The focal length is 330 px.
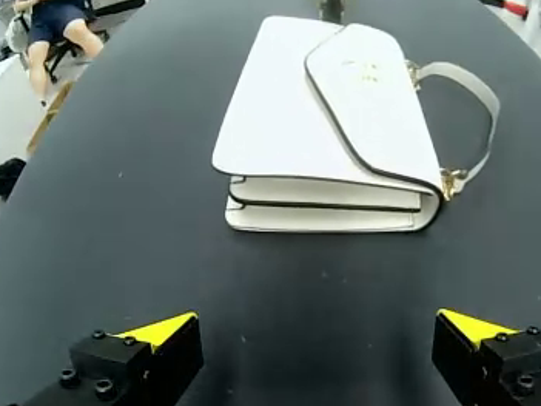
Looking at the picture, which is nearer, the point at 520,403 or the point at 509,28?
the point at 520,403

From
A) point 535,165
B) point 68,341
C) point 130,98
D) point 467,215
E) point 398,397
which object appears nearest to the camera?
point 398,397

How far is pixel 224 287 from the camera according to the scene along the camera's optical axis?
0.636 feet

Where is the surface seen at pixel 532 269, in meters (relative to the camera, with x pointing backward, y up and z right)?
(-0.172, -0.049, 0.182)

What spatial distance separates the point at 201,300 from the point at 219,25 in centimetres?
39.0

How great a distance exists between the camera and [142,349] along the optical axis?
0.258ft

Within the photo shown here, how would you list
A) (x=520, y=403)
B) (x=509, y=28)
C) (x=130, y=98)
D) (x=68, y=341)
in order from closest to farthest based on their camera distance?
(x=520, y=403), (x=68, y=341), (x=130, y=98), (x=509, y=28)

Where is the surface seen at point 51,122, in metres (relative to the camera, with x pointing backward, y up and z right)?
(-0.328, 0.094, -0.273)

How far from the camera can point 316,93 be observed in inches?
7.93

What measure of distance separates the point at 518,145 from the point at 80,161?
16.55 inches

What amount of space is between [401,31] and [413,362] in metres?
0.410

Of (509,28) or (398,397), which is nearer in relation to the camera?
(398,397)

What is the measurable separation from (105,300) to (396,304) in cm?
18.7

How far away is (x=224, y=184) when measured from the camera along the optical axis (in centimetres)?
24.1

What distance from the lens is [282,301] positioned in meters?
0.186

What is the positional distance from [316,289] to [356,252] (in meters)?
0.036

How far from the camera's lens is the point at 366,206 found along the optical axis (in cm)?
19.1

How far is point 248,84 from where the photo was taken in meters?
0.211

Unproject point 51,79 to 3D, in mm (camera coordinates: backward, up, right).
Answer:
(-2059, 955, -1801)

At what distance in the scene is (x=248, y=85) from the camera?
21.0 cm

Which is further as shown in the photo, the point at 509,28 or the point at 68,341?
the point at 509,28

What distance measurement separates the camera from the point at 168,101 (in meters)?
0.315

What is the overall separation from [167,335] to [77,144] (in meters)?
0.279
